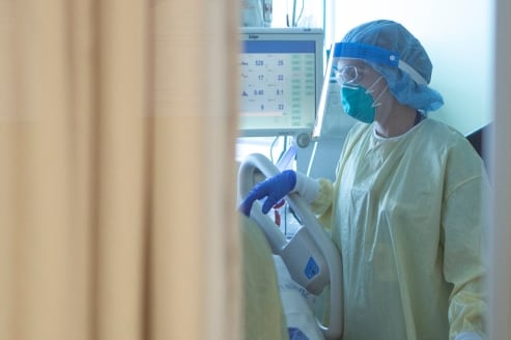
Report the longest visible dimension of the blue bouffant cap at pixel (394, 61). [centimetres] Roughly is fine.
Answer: 33
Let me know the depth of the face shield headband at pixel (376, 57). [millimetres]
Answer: 4366
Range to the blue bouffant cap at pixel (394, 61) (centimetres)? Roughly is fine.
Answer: 433
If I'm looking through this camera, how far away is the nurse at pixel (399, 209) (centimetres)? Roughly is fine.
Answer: 443
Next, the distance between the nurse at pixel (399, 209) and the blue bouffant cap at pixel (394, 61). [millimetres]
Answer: 422
